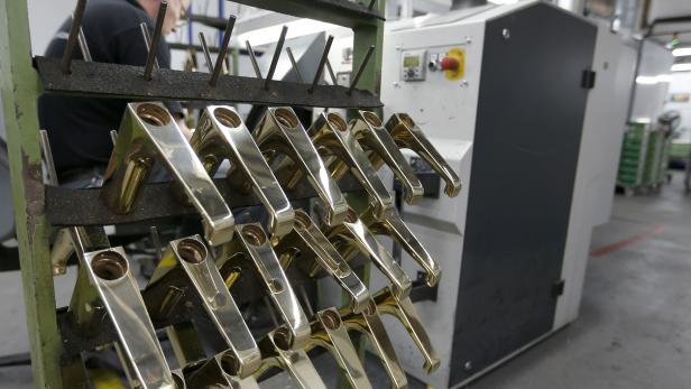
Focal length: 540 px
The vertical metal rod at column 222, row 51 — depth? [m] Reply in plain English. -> The distance between the lens and the vertical metal rod at column 222, row 51 is 0.727 meters.
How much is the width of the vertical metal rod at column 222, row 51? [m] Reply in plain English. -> A gripper closing on the vertical metal rod at column 222, row 51 needs an opening of about 0.011 meters.
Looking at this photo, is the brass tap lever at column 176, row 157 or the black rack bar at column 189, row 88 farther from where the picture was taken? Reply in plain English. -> Of the brass tap lever at column 176, row 157 and the black rack bar at column 189, row 88, the camera is farther from the black rack bar.
